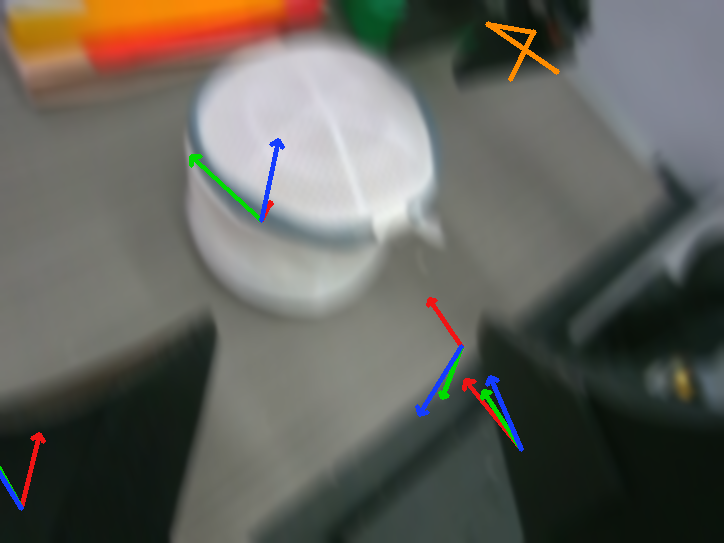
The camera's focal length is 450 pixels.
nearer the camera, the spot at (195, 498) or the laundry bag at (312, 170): laundry bag at (312, 170)
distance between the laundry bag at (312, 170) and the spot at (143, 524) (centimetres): 19
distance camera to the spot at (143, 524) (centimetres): 10
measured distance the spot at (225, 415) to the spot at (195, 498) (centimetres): 6
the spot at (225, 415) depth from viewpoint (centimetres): 32
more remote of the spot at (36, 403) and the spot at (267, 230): spot at (267, 230)
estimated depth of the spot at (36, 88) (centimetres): 36
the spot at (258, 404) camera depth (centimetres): 33
